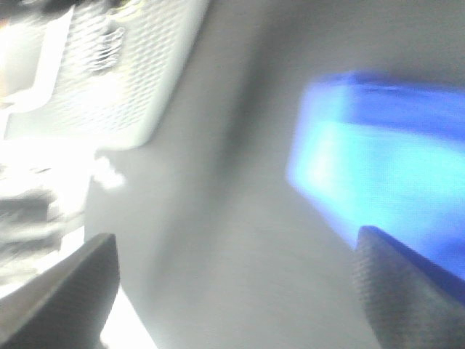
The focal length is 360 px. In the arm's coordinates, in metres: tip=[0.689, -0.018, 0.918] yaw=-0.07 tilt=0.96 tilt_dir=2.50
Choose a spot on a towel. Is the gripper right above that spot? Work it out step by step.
Towel: pixel (378, 160)
Spot straight below the gripper: (432, 230)
Gap right in the picture ≈ -0.032 m
Gap up in the picture ≈ 0.046 m
Picture right, in the arm's axes = (cos(yaw), sin(yaw)) = (cos(-0.07), sin(-0.07)) = (0.998, -0.070)
Picture up, in the arm's axes = (-sin(yaw), cos(yaw)) = (0.070, 0.998)
Move = gap right * picture right + gap up * picture up = -0.032 * (0.998, -0.070) + 0.046 * (0.070, 0.998) = (-0.029, 0.048) m
New position = tip + move = (0.689, -0.018) + (-0.029, 0.048) = (0.660, 0.030) m
Distance to move = sqrt((-0.029)^2 + 0.048^2) = 0.056 m
Lined up (within 0.02 m)? 0.056 >= 0.02, so no
